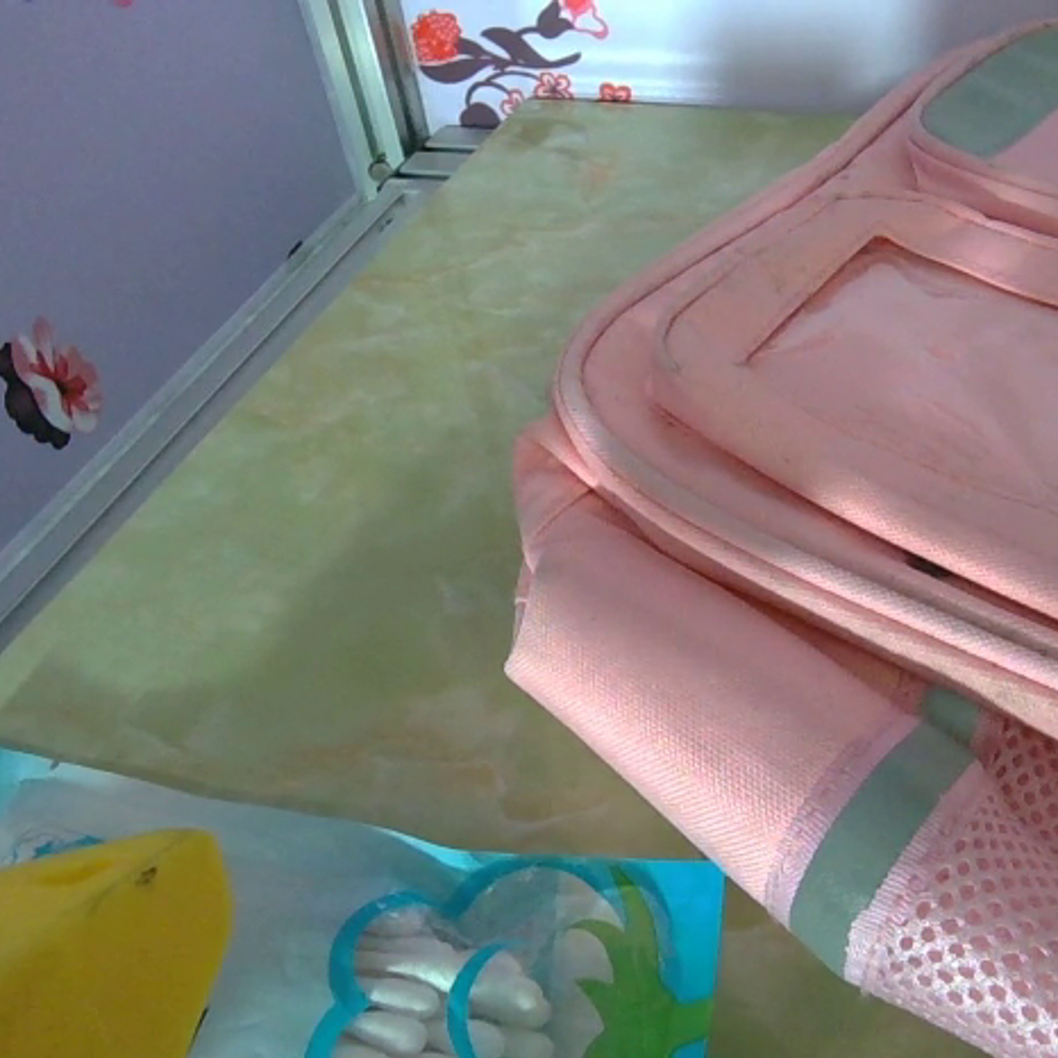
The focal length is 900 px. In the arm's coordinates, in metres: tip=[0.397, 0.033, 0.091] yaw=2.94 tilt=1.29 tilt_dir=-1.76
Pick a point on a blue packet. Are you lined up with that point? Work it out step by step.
Blue packet: at (502, 979)
Spot straight below the gripper: (686, 1027)
Offset right in the picture: about -0.029 m
Offset up in the picture: about 0.004 m
Picture right, in the arm's axes = (cos(yaw), sin(yaw)) = (cos(2.94), sin(2.94)) = (-0.980, 0.200)
Picture up, in the arm's axes = (-sin(yaw), cos(yaw)) = (-0.200, -0.980)
Move = offset right * picture right + offset up * picture up = -0.029 * (-0.980, 0.200) + 0.004 * (-0.200, -0.980) = (0.028, -0.010) m
Target = tip + move = (0.397, 0.033) + (0.028, -0.010) = (0.425, 0.023) m
Length of the move = sqrt(0.028^2 + (-0.010)^2) = 0.030 m
Lined up (within 0.02 m)? 0.030 >= 0.02, so no
